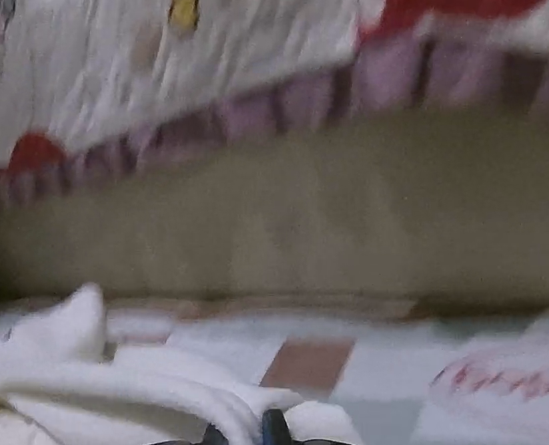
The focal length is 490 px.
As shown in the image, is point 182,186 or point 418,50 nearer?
point 418,50

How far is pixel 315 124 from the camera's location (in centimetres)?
42.0

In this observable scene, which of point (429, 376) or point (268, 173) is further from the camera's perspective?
point (268, 173)

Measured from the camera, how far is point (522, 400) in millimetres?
310

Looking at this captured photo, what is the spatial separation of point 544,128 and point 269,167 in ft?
0.821

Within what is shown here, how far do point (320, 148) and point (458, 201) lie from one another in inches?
5.04

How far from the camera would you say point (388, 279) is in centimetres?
47.1

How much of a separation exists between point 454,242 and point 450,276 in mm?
35

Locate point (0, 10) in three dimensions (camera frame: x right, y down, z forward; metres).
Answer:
(-0.340, -0.290, 0.533)

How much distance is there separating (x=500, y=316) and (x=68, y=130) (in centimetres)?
49.3

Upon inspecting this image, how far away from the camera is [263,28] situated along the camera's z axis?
401 millimetres

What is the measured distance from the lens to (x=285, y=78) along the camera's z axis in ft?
1.356

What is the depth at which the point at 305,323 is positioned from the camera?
0.476 metres

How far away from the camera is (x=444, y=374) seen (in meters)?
0.361

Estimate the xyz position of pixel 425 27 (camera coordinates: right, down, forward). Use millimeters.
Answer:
(96, -128, 294)

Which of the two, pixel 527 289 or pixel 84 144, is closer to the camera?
pixel 527 289

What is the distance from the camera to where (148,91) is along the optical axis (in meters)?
0.468

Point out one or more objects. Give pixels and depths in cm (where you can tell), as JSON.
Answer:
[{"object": "checked bed cover", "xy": [385, 382], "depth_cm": 37.3}, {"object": "white garment", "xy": [92, 402]}]
